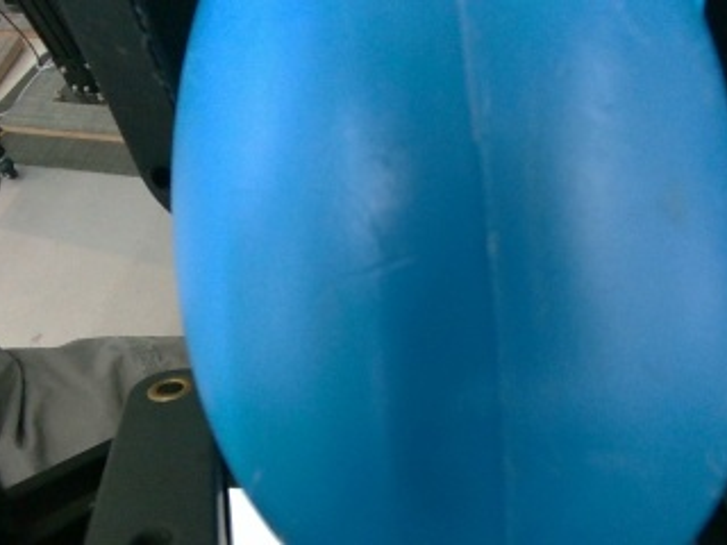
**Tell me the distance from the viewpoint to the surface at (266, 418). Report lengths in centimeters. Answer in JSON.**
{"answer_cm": 5.5}

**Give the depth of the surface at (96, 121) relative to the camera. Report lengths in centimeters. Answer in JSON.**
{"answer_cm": 139.5}

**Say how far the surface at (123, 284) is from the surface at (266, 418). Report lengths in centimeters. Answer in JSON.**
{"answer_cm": 120.7}

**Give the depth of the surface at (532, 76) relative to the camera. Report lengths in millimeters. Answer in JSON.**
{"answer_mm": 48}

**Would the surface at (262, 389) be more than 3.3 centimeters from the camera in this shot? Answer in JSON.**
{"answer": true}

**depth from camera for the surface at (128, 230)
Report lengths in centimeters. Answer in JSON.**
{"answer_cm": 122.2}

